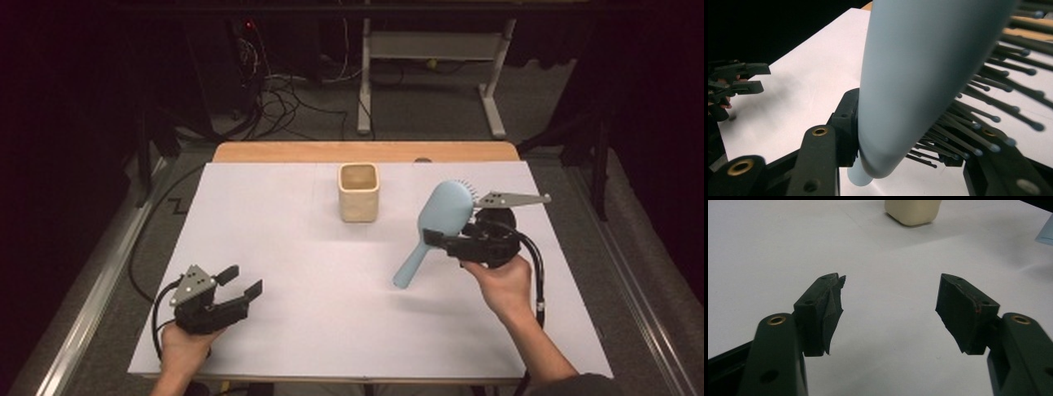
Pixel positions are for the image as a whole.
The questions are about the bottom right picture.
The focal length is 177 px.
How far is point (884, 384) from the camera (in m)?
0.131
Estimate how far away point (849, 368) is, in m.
0.136
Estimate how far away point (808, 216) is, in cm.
29.6
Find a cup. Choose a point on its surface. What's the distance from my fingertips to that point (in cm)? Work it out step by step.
Where the fingertips would meet: at (888, 290), depth ≈ 10.8 cm
Cup: at (913, 210), depth ≈ 28.5 cm
Ahead = object depth - fingertip depth = 28.5 - 10.8 = 17.7 cm
Right of the fingertips ≈ 4.8 cm
Down from the fingertips ≈ -13.7 cm
Distance = sqrt(ahead^2 + right^2 + down^2) = sqrt(17.7^2 + 4.8^2 + (-13.7)^2) = 22.9 cm
